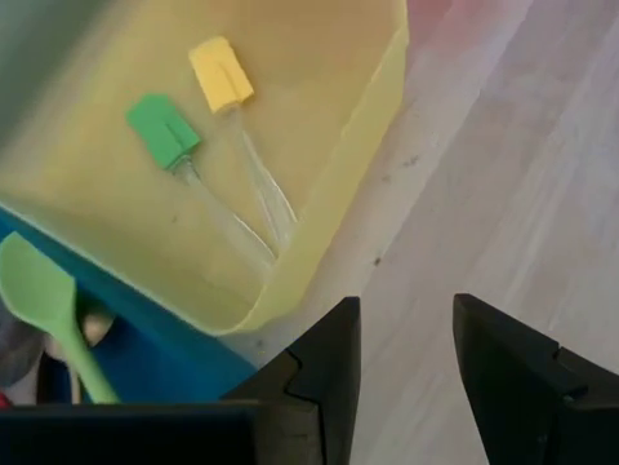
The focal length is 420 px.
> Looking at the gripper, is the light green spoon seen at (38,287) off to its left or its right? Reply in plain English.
Confirmed: left.
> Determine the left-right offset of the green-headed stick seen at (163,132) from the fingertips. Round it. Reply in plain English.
Best guess: 15 centimetres left.
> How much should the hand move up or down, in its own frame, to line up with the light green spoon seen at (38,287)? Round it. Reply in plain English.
You'd move 6 centimetres down.
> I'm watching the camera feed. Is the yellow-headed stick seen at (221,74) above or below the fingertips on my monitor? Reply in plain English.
In the frame, the yellow-headed stick seen at (221,74) is above the fingertips.
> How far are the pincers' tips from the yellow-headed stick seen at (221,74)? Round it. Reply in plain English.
Looks like 24 centimetres.
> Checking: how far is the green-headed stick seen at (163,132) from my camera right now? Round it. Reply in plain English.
Roughly 28 centimetres from the viewpoint.
